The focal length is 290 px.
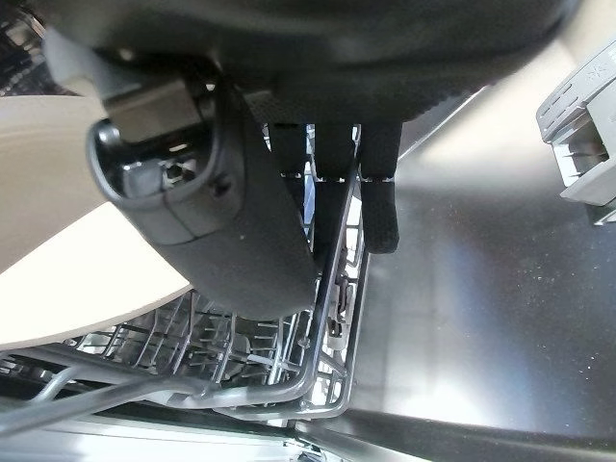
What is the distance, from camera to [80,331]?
0.349 feet

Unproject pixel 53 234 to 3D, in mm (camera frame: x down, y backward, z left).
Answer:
(-3, -143, 124)

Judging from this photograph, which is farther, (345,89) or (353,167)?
(353,167)

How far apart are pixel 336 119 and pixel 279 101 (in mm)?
18

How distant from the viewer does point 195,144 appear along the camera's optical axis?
50 mm

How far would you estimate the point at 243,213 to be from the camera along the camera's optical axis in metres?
0.06

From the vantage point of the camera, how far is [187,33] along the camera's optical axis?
0.04 meters

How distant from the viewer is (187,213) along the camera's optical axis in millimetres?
52

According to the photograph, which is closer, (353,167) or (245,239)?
(245,239)

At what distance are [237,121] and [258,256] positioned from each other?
2.9cm

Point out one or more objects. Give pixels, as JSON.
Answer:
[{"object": "dishwasher rack", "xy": [289, 375]}]

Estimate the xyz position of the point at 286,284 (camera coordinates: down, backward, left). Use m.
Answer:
(0.012, -0.080, 0.005)

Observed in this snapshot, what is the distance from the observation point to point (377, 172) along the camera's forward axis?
0.432 ft

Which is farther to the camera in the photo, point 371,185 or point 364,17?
point 371,185

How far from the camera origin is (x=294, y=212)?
0.07 m

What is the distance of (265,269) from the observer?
70 millimetres

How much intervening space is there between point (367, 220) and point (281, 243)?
74 millimetres

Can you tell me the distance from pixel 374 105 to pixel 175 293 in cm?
9.7
